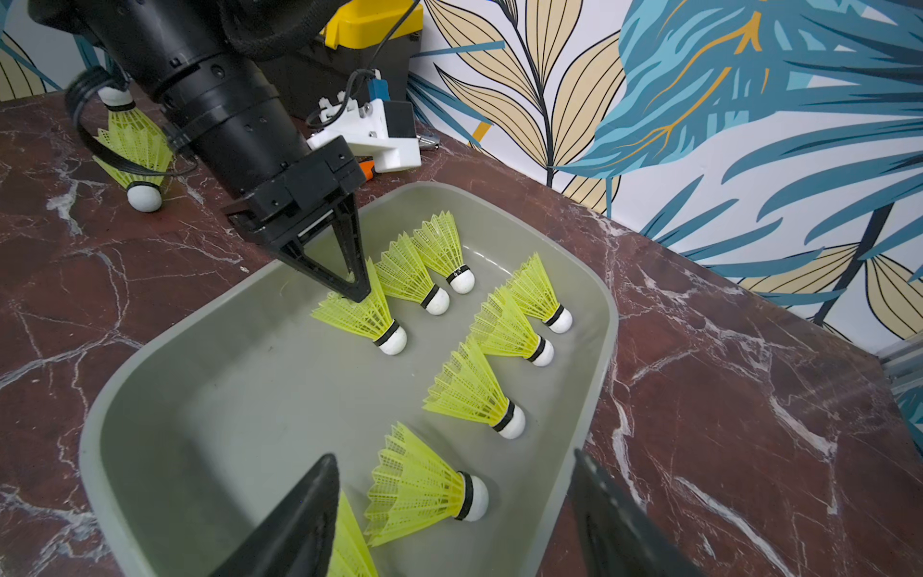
The approach-axis offset between the TCP and the pinched shuttlecock located at column 368, row 320 is 0.170 metres.
Lining my fingers up with the pinched shuttlecock located at column 368, row 320 takes a sideways move of 0.074 metres to the left.
